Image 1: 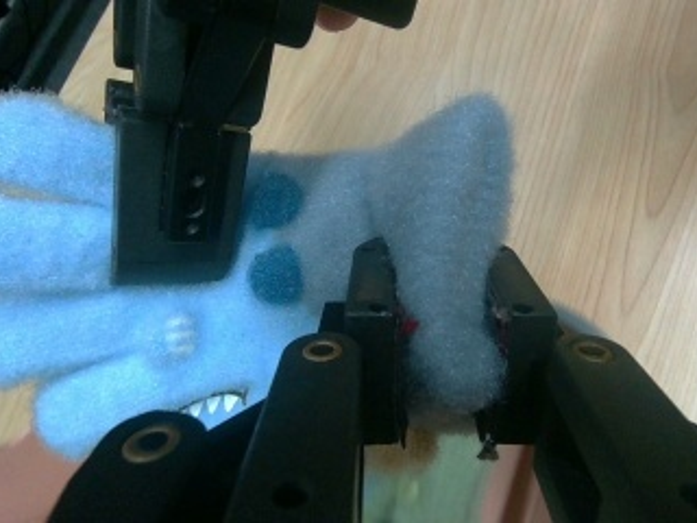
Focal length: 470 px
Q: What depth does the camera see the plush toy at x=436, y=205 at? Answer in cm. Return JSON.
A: {"value_cm": 8.6}
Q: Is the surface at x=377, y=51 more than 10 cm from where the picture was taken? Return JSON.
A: {"value": true}
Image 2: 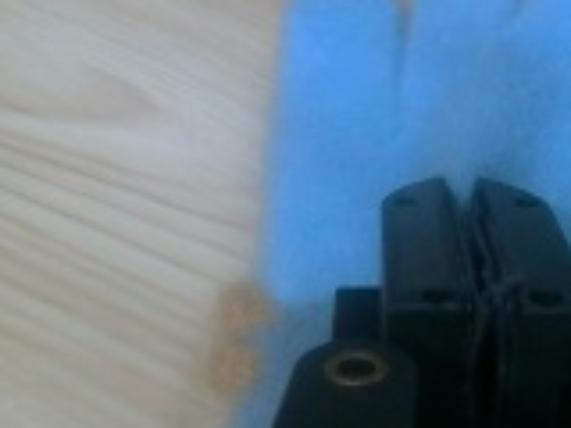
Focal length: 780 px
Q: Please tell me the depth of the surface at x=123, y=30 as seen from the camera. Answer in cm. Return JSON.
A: {"value_cm": 16.1}
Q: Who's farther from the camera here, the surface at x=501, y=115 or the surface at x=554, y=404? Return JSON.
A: {"value": "surface at x=501, y=115"}
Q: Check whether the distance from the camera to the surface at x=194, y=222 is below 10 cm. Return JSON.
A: {"value": false}
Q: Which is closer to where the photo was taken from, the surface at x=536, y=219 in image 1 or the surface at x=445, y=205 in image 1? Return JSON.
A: {"value": "surface at x=445, y=205 in image 1"}
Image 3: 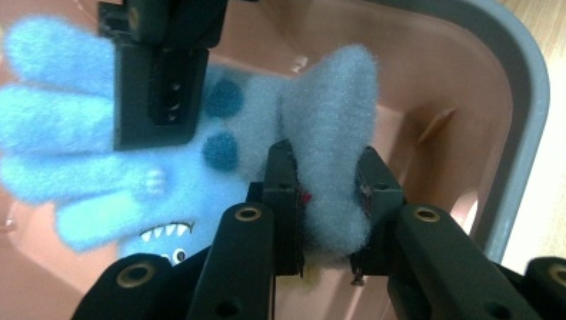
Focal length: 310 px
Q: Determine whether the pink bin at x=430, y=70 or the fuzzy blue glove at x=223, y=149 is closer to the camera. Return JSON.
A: {"value": "fuzzy blue glove"}
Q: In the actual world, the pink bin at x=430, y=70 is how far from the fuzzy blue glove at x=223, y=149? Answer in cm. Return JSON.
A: {"value_cm": 9.4}
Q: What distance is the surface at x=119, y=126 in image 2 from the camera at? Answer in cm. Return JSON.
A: {"value_cm": 15.2}
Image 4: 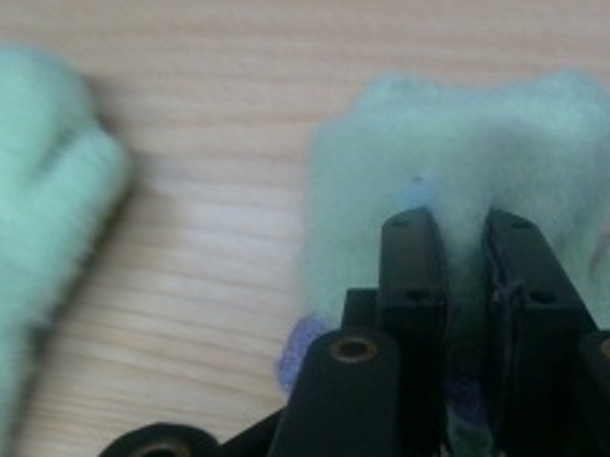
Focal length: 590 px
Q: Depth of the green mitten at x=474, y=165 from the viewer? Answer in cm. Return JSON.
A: {"value_cm": 9.3}
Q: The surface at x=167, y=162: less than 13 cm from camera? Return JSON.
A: {"value": false}
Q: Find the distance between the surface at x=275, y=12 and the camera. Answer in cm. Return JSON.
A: {"value_cm": 19.3}
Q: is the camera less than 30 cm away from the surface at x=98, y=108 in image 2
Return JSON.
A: {"value": true}
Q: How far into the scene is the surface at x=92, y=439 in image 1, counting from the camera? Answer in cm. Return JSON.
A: {"value_cm": 11.5}
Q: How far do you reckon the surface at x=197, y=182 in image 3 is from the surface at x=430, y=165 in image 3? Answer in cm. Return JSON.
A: {"value_cm": 12.2}
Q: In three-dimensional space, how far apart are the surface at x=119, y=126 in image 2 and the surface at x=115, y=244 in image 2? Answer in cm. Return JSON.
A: {"value_cm": 2.4}
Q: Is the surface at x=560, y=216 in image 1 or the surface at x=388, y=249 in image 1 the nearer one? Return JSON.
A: {"value": "surface at x=388, y=249 in image 1"}
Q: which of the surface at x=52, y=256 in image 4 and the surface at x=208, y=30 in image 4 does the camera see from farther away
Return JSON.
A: {"value": "surface at x=208, y=30 in image 4"}
